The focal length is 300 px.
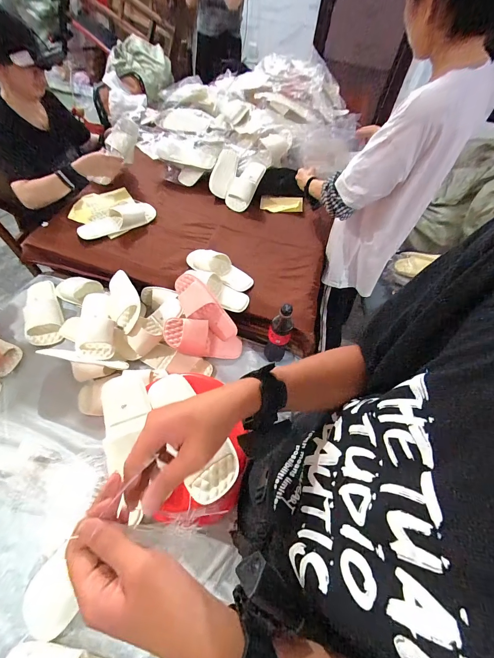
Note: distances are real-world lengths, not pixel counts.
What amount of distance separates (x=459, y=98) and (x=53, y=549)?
1358mm

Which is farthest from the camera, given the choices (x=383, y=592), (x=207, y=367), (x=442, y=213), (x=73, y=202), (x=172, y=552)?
(x=442, y=213)

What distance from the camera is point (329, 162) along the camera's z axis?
135.4 centimetres

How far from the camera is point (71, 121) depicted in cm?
116.1

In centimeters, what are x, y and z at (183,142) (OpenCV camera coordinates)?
(-26.1, -76.0, 120.8)

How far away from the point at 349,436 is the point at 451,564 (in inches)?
5.95

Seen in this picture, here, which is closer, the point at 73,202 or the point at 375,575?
the point at 375,575

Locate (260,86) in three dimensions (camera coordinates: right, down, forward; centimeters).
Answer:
(6.0, -109.0, 133.4)

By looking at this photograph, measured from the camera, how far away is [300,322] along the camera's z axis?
93.3 centimetres

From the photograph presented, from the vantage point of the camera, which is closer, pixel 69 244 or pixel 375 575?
pixel 375 575

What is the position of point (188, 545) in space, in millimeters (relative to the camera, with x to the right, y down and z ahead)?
(-128, 470, 649)

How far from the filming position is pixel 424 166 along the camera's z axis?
2.610 ft

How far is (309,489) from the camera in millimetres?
361

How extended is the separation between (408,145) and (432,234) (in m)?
1.37

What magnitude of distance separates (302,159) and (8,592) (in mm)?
1577

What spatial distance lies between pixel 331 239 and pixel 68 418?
991 mm

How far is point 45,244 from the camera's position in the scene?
993 millimetres

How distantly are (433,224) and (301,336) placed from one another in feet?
5.07

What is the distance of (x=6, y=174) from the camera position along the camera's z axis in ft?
3.96

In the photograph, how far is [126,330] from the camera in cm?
87.0

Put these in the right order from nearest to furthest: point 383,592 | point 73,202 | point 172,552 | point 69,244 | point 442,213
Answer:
point 383,592 < point 172,552 < point 69,244 < point 73,202 < point 442,213

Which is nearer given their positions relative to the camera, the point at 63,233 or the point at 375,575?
the point at 375,575

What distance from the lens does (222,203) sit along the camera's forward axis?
117.5cm
